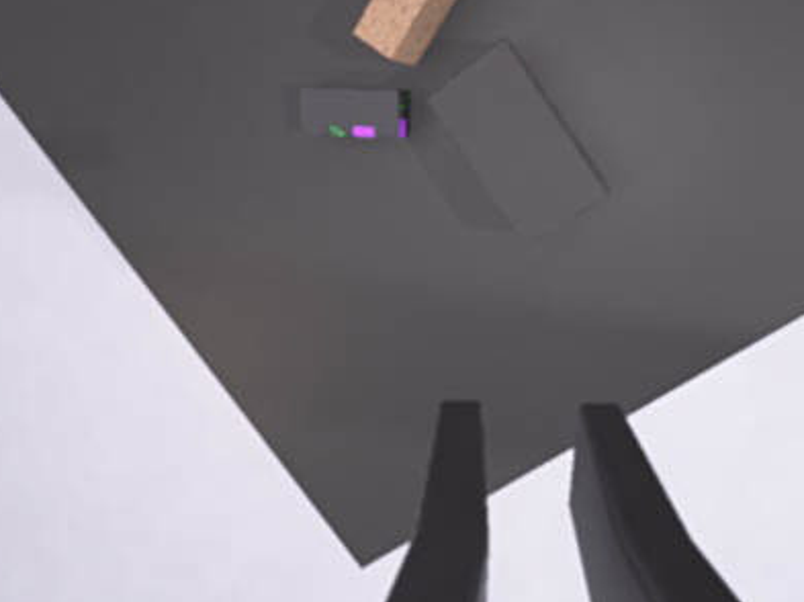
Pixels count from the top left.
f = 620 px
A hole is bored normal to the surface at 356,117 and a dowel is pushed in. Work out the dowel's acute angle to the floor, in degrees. 90°
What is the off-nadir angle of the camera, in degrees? 25°
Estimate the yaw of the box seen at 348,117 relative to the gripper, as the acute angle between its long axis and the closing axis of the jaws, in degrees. 1°
